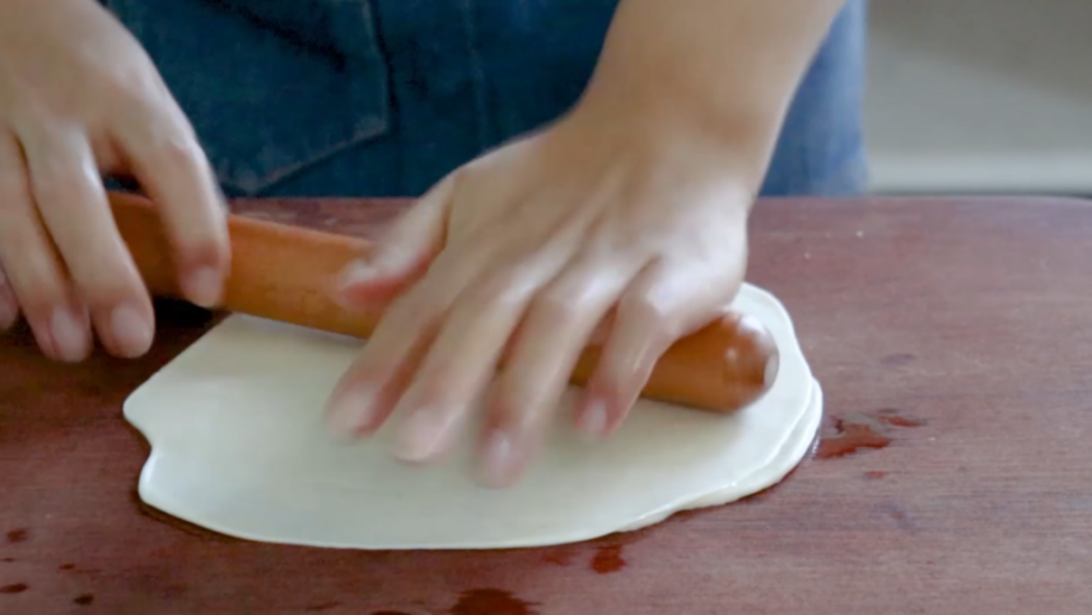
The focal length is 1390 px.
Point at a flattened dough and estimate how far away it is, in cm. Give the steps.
Position in the image: (377, 499)
Opposite edges: (153, 448), (802, 454)
Size in the image = √((802 − 153)² + (454 − 448)²) = 649 px
Real size ≈ 25.0 cm
Distance = focal length × real size ÷ size in the image = 1390 × 25.0 ÷ 649 = 53.5 cm
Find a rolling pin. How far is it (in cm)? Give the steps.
Position in the image: (311, 304)
Opposite edges: (121, 231), (770, 383)
Size in the image = √((770 − 121)² + (383 − 231)²) = 667 px
Real size ≈ 28.0 cm
Distance = focal length × real size ÷ size in the image = 1390 × 28.0 ÷ 667 = 58.4 cm
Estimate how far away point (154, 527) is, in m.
0.511
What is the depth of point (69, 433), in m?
0.557
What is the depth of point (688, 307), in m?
0.538
